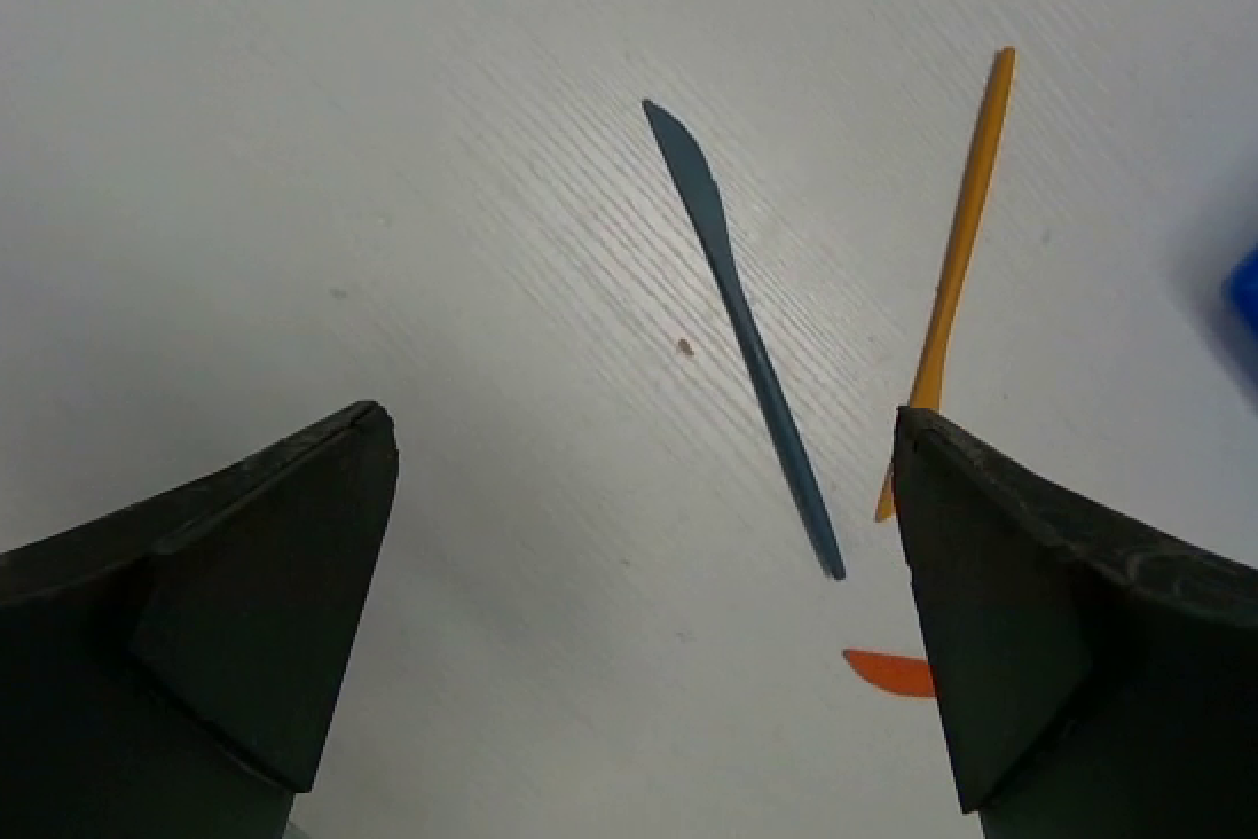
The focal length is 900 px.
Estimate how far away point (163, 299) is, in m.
0.291
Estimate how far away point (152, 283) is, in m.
0.290
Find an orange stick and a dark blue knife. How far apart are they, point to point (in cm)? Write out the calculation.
Orange stick: at (997, 92), depth: about 34.8 cm
Dark blue knife: at (686, 166), depth: about 32.5 cm
Difference in the image plane: about 12.6 cm
Depth difference = 34.8 - 32.5 = 2.3 cm
Distance = sqrt(difference in the image plane^2 + depth difference^2) = sqrt(12.6^2 + 2.3^2) = 12.8 cm
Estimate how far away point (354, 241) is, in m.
0.303
